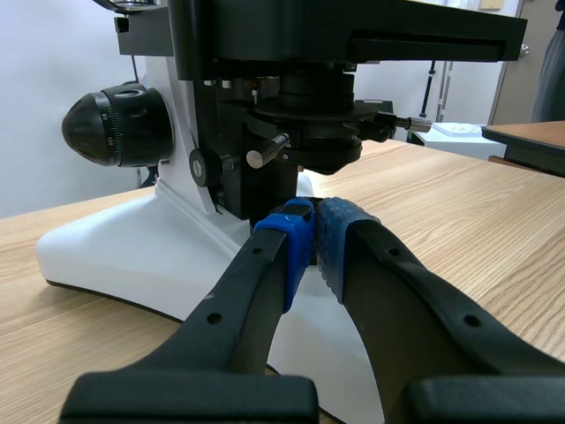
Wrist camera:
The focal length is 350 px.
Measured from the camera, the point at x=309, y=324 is 15.7 centimeters away.
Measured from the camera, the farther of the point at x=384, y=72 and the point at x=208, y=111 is the point at x=384, y=72.
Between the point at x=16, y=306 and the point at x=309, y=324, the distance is 22.8 centimeters.
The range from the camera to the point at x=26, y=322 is 23.6 centimeters.
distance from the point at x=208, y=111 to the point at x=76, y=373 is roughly 16.9 centimeters
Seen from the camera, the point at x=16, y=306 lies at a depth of 25.1 centimeters.
